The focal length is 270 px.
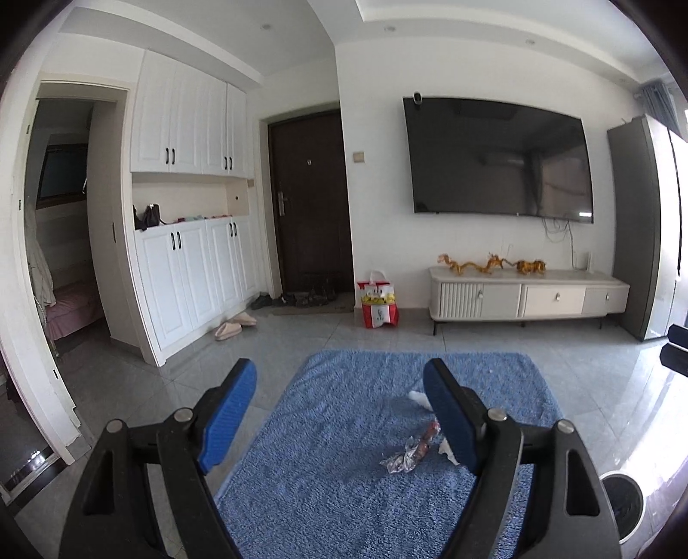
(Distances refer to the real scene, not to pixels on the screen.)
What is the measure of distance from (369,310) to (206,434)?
6.013 ft

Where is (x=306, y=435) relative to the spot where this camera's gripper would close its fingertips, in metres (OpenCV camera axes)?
(-0.060, 0.227, 0.289)

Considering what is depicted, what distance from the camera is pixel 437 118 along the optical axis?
1485 millimetres

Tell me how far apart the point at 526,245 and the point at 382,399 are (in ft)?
5.839

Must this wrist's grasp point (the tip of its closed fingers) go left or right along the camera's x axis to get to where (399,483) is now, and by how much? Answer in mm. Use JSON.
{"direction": "right", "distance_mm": 86}

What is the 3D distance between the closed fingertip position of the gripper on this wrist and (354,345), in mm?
1593

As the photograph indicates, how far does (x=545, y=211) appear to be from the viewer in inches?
56.97

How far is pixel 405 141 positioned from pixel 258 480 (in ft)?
6.595

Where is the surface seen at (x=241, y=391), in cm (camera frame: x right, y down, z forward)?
(-4.3, 4.4, 10.3)

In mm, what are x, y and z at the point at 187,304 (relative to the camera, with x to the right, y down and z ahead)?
(-1177, 111, 1793)

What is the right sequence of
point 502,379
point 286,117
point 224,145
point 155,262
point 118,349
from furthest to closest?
point 286,117, point 224,145, point 118,349, point 155,262, point 502,379

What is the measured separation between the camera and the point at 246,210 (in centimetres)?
258.4

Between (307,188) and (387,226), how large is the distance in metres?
1.172

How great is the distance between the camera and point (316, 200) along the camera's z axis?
261.3 cm

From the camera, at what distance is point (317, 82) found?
2005 mm

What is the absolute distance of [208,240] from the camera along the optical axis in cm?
200.7

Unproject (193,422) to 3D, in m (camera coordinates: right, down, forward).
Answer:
(-0.053, 0.047, 0.075)

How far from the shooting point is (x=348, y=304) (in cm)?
241.5

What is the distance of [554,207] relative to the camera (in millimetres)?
1412

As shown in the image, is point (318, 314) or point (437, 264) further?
point (318, 314)

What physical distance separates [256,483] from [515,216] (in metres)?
2.064

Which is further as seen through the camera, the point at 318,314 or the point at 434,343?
the point at 318,314

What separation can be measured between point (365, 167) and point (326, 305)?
1271 millimetres

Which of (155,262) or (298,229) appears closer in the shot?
(155,262)

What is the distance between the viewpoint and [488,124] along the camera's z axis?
1.391 metres

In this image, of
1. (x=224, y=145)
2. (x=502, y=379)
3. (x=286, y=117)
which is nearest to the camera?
(x=502, y=379)

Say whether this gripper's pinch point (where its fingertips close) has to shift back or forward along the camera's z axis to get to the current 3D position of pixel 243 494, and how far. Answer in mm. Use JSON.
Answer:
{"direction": "forward", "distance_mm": 157}
